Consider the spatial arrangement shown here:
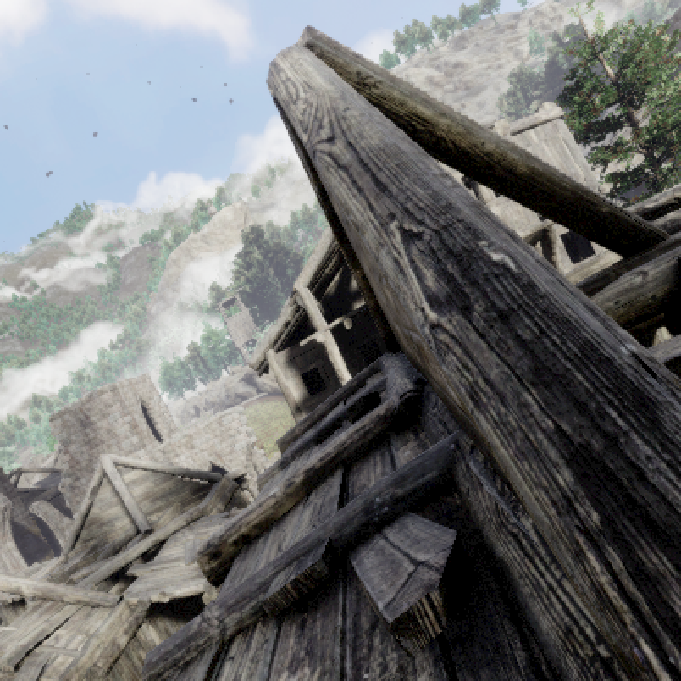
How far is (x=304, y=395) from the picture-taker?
2059 cm

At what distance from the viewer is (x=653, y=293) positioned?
4.92 meters

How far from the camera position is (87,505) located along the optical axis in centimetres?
2270

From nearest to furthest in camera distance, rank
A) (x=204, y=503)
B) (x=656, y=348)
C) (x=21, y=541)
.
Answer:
(x=656, y=348) → (x=204, y=503) → (x=21, y=541)

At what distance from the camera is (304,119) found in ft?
11.6

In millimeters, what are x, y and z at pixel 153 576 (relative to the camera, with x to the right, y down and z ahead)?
(-5232, 6606, 14145)

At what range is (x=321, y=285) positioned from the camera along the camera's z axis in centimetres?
2208

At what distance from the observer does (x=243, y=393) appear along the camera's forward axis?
6243cm

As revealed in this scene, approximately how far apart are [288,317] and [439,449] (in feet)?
57.9

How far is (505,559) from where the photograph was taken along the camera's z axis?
1776 mm

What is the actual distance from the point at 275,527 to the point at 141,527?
17.5 metres

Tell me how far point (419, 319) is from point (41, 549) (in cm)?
4294

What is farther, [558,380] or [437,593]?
[437,593]

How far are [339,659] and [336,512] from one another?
1.39 m

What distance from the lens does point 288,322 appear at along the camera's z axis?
20.5 meters

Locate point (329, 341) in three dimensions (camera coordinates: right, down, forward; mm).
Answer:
(-390, 104, 17885)

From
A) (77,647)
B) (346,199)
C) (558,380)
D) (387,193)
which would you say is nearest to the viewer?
(558,380)

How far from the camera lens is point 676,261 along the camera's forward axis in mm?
4966

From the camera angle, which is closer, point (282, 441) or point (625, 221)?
point (625, 221)

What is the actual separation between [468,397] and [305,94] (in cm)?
289

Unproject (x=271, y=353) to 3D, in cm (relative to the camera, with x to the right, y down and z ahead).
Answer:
(-264, 56, 2059)

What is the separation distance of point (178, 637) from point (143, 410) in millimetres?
35253

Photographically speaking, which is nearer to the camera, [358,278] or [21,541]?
[358,278]
